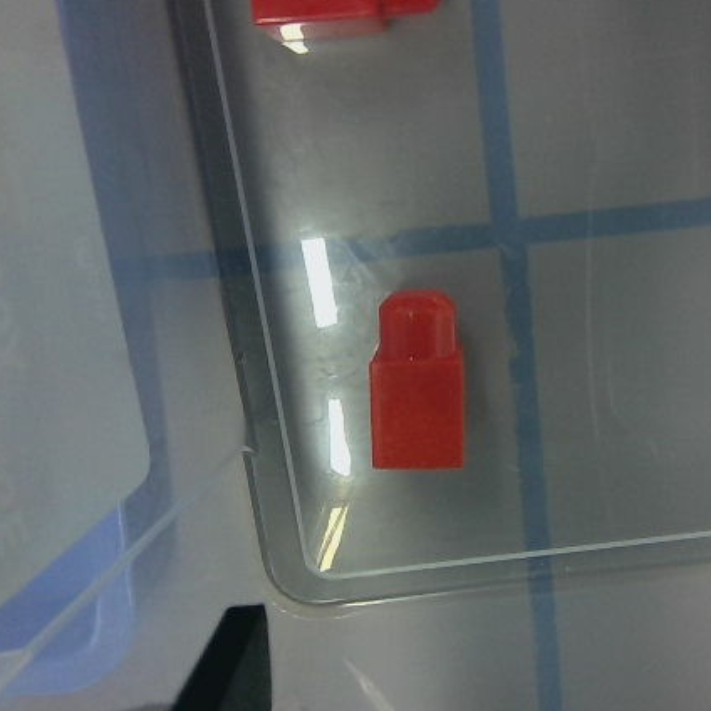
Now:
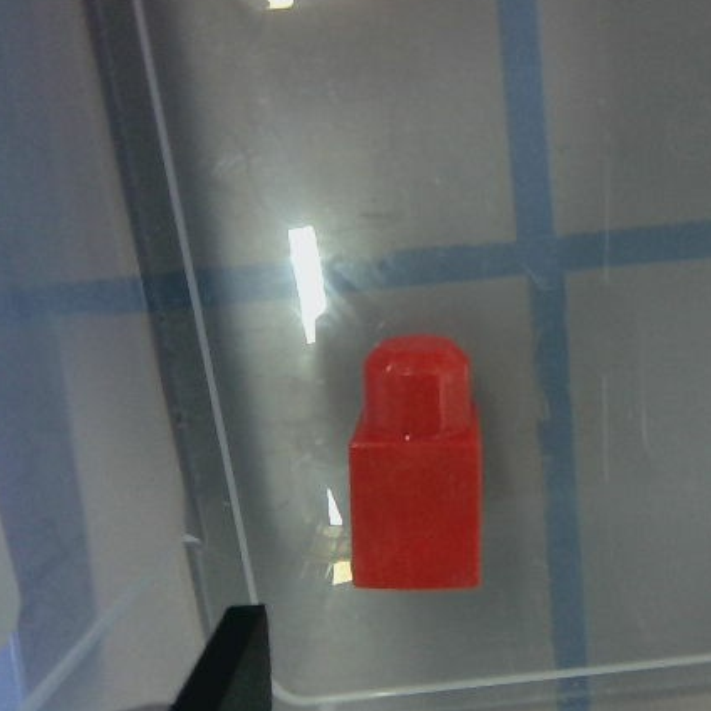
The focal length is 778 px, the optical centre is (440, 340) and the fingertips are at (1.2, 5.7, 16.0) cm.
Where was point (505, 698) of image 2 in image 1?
[488, 574]
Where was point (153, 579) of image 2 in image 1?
[217, 481]
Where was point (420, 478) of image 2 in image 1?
[420, 388]
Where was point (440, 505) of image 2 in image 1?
[435, 407]
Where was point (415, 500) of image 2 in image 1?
[417, 404]
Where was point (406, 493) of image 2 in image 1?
[411, 399]
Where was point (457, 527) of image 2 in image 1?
[446, 423]
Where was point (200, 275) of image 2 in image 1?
[258, 249]
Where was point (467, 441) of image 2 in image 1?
[454, 361]
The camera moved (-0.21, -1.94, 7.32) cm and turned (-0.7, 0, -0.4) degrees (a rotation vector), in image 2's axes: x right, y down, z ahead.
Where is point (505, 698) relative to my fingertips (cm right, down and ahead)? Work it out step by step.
In image 1: (488, 574)
Lens distortion: small
With the camera's turn undone = (488, 574) rotated by (0.7, 0, 0.4) degrees = (486, 564)
Parallax in y = 564 - 698 = -134 px
Pixels from centre = 564 - 340 = 224 px
Depth = (focal length * move down - pixels from centre * move ahead) / parallax = (778 * (-1.94) - 224 * 7.32) / (-134) = (-1509.32 - 1639.68) / (-134) = -3149 / (-134) = 23.5 cm
Right of the camera = (x - centre x) * depth / focal length = (505 - 440) * 23.5 / 778 = 2.0 cm
Down from the camera = (y - centre y) * depth / focal length = (698 - 340) * 23.5 / 778 = 10.8 cm
Offset = (right, down, depth) - fingertips = (2.0, 10.8, 23.5) - (1.2, 5.7, 16.0) = (0.8, 5.1, 7.5) cm
If I closed now, would that point be between the fingertips? no
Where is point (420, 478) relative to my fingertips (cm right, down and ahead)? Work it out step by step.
In image 1: (420, 388)
Lens distortion: small
With the camera's turn undone = (420, 388) rotated by (0.7, 0, 0.4) degrees = (420, 378)
Parallax in y = 378 - 478 = -100 px
Pixels from centre = 378 - 340 = 38 px
Depth = (focal length * move down - pixels from centre * move ahead) / parallax = (778 * (-1.94) - 38 * 7.32) / (-100) = (-1509.32 - 278.16) / (-100) = -1787.48 / (-100) = 17.9 cm
Right of the camera = (x - centre x) * depth / focal length = (420 - 440) * 17.9 / 778 = -0.5 cm
Down from the camera = (y - centre y) * depth / focal length = (478 - 340) * 17.9 / 778 = 3.2 cm
Offset = (right, down, depth) - fingertips = (-0.5, 3.2, 17.9) - (1.2, 5.7, 16.0) = (-1.7, -2.5, 1.9) cm
If I closed now, would that point be between the fingertips? no
